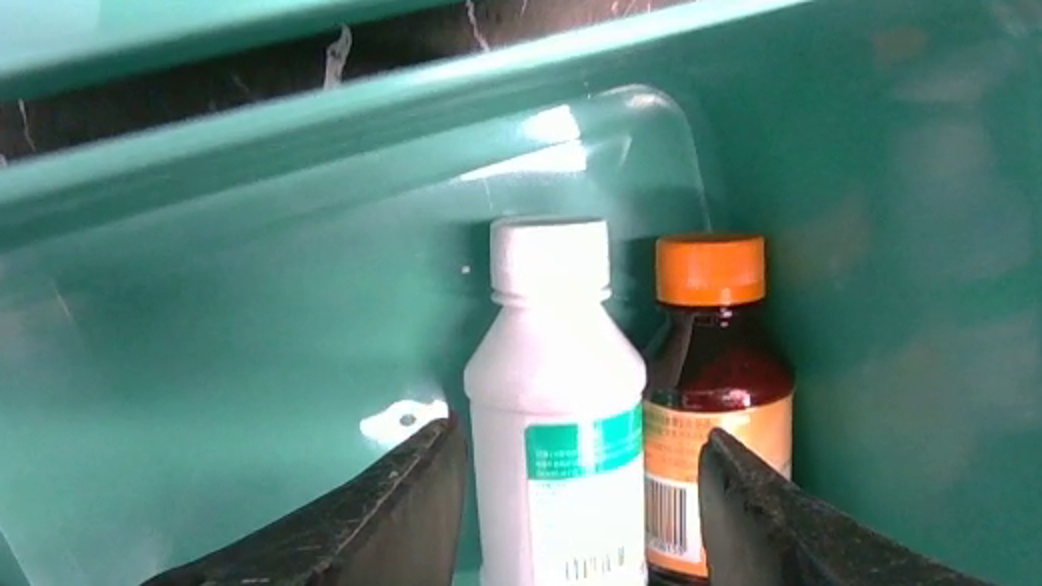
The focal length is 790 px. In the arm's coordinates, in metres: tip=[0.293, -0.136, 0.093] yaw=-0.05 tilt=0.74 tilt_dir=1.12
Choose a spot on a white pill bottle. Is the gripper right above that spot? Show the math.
White pill bottle: at (555, 377)
Spot straight below the gripper: (529, 395)
Offset right in the image ≈ 0.006 m
Offset up in the image ≈ 0.004 m
Image right, in the arm's axes = (cos(yaw), sin(yaw)) = (cos(-0.05), sin(-0.05)) = (0.999, -0.050)
Image up, in the arm's axes = (-sin(yaw), cos(yaw)) = (0.050, 0.999)
Move = offset right × image right + offset up × image up = 0.006 × (0.999, -0.050) + 0.004 × (0.050, 0.999) = (0.006, 0.004) m
Goal = tip + move = (0.293, -0.136) + (0.006, 0.004) = (0.299, -0.132) m
Distance to move = √(0.006² + 0.004²) = 0.007 m
Lined up (within 0.02 m)? 0.007 < 0.02, so yes
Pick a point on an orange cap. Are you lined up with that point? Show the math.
Orange cap: at (707, 269)
Spot straight below the gripper: (529, 395)
Offset right in the image ≈ 0.050 m
Offset up in the image ≈ 0.027 m
Image right, in the arm's axes = (cos(yaw), sin(yaw)) = (cos(-0.05), sin(-0.05)) = (0.999, -0.050)
Image up, in the arm's axes = (-sin(yaw), cos(yaw)) = (0.050, 0.999)
Move = offset right × image right + offset up × image up = 0.050 × (0.999, -0.050) + 0.027 × (0.050, 0.999) = (0.051, 0.024) m
Goal = tip + move = (0.293, -0.136) + (0.051, 0.024) = (0.344, -0.112) m
Distance to move = √(0.051² + 0.024²) = 0.056 m
Lined up (within 0.02 m)? 0.056 ≥ 0.02, so no
